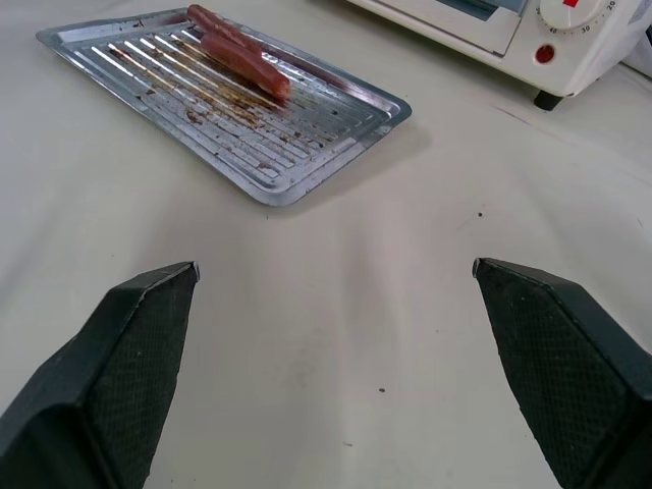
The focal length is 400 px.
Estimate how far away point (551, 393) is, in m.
0.071
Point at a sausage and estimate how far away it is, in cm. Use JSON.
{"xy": [234, 56], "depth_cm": 29.2}
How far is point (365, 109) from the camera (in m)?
0.292
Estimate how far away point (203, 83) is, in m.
0.286
